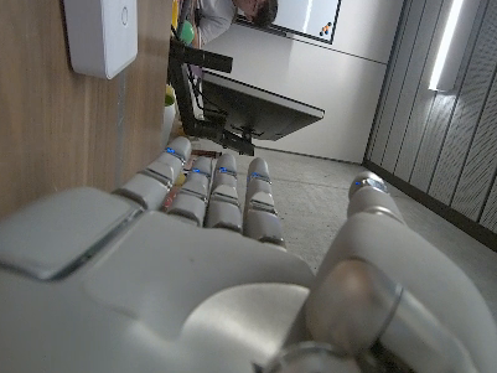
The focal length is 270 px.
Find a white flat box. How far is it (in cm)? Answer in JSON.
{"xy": [99, 3], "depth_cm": 19.2}
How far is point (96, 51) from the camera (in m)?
0.21
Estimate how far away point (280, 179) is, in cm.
173.5
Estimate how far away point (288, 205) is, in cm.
136.8
